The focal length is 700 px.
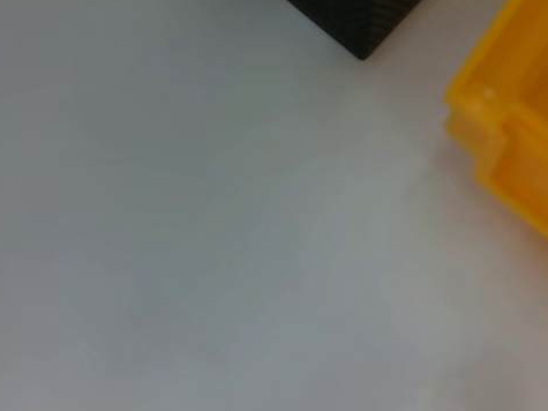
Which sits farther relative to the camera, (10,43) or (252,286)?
(10,43)

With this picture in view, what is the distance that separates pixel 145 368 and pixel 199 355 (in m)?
0.02

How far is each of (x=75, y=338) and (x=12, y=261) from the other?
3.1cm

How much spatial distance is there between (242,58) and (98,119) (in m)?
0.05

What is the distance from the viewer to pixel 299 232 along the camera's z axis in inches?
8.24

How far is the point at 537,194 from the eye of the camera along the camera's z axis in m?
0.17

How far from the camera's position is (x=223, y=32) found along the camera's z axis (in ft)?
0.73

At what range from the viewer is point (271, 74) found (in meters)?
0.22

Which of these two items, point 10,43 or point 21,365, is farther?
point 10,43

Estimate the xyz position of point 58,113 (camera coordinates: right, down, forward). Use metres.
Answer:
(-0.068, -0.029, 0.222)

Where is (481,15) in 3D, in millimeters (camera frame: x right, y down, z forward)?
(65, -60, 219)

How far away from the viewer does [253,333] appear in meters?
0.20

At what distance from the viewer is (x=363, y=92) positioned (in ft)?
0.71

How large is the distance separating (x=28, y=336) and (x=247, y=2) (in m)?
0.12

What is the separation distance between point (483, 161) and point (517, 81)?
0.083ft

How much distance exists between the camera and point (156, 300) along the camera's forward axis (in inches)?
8.19

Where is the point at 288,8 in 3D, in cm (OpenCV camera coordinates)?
(0.5, -6.3, 22.4)

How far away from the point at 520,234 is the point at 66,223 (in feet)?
0.45

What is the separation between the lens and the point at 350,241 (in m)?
0.21

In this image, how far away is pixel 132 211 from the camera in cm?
21.4
